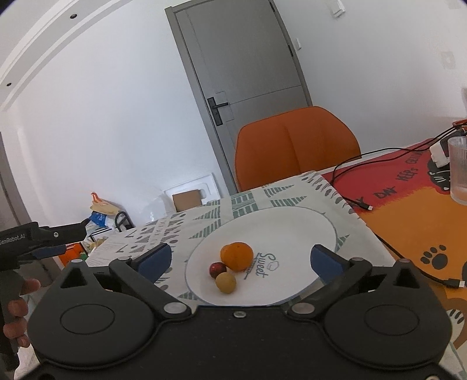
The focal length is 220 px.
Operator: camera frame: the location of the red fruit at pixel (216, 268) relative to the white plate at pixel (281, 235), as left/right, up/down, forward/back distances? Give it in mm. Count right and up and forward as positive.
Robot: [-91, -35, -44]
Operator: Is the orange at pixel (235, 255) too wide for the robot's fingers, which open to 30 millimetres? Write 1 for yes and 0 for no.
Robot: 1
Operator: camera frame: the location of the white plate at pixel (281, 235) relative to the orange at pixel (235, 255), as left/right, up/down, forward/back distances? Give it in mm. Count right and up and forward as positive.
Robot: [65, 16, 44]
